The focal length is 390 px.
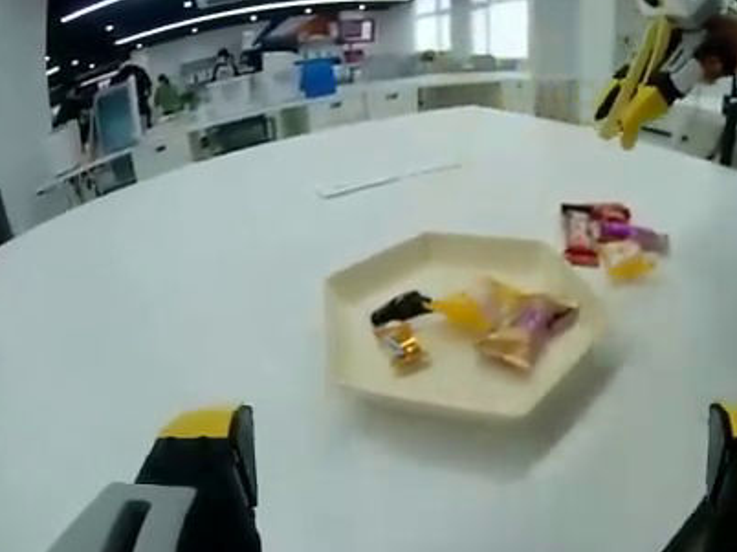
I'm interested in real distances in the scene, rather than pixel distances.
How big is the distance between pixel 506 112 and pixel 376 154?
60.8 centimetres

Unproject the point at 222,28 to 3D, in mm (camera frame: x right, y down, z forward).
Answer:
(-2882, -4137, 5490)

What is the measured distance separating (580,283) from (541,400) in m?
0.11

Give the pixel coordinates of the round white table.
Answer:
(134, 305)

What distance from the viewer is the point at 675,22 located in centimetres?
21.4

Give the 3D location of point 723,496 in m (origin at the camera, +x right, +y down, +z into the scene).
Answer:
(0.077, 0.056, 0.051)

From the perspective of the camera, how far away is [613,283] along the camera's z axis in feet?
0.99

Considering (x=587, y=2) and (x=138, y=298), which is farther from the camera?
(x=587, y=2)

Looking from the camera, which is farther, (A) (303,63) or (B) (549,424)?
(A) (303,63)

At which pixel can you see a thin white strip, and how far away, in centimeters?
(389, 180), 62.2 centimeters

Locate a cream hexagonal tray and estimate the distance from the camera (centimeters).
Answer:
[450, 261], 35.9 centimeters

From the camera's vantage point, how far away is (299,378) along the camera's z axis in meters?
0.27

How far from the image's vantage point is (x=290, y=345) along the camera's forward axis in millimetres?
306

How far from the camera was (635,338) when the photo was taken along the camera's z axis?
240mm

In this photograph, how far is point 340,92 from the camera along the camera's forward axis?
7.947 feet

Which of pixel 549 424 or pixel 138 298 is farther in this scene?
pixel 138 298

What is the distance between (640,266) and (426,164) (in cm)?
46.6

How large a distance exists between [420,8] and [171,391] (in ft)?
22.64

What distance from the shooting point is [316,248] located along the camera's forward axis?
450mm

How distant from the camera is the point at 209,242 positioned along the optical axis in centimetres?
50.7
